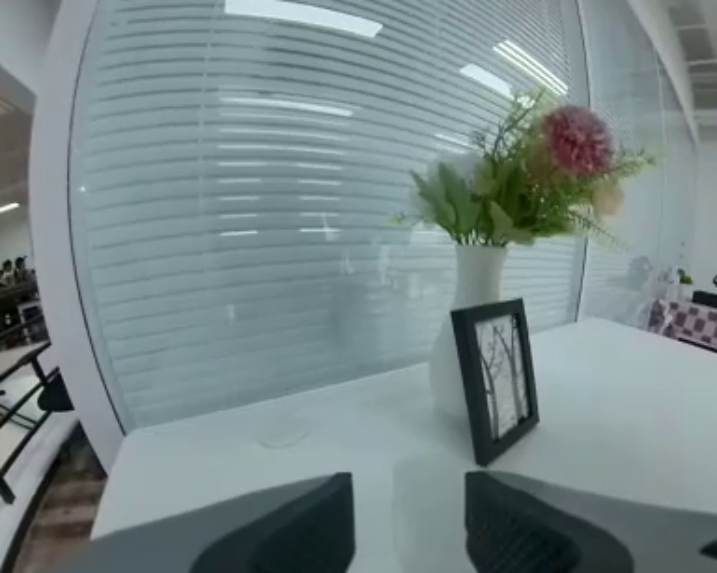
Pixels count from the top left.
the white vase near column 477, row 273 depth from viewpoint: 28.7 cm
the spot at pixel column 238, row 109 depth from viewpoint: 34.6 cm
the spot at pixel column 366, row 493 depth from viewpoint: 20.8 cm
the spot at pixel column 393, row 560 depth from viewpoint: 14.1 cm
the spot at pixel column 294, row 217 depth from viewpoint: 39.5 cm
